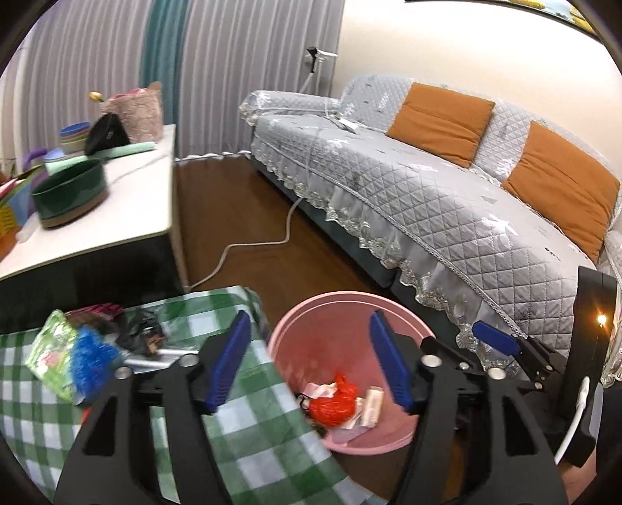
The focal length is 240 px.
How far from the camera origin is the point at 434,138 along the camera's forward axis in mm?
913

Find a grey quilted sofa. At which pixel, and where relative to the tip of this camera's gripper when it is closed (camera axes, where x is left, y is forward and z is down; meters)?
(447, 202), offset (-0.305, 0.335, -0.148)

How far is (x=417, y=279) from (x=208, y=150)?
80.01 inches

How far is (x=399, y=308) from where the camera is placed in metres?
0.358

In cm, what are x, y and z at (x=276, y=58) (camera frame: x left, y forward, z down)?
(30.5, 159.1, -173.3)

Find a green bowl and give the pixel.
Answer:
[70,194]

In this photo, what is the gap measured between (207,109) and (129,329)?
2.071m

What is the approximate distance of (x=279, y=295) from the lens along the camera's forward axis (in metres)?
0.719

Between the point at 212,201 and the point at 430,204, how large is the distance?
41.37 inches

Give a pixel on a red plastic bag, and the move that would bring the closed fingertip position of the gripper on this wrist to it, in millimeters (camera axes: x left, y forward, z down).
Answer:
(334, 400), offset (-44, 253, 240)

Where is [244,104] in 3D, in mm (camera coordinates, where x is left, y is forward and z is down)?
(460, 1381, -1028)

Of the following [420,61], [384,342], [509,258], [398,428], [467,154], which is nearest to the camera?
[384,342]

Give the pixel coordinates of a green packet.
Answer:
(51, 350)

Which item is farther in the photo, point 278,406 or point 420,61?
point 420,61

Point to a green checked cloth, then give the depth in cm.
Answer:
(253, 427), 16.6 cm

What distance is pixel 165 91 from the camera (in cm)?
127.3

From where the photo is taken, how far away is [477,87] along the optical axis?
0.789 meters

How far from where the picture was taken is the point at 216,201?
1.174m

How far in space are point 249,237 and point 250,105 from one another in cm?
102.9

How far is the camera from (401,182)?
22.21 inches

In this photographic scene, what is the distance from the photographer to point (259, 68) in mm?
1593

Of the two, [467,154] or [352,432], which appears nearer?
[352,432]

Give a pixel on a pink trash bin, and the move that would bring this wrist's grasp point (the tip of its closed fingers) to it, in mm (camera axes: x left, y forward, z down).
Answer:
(299, 323), offset (17, 214, 69)
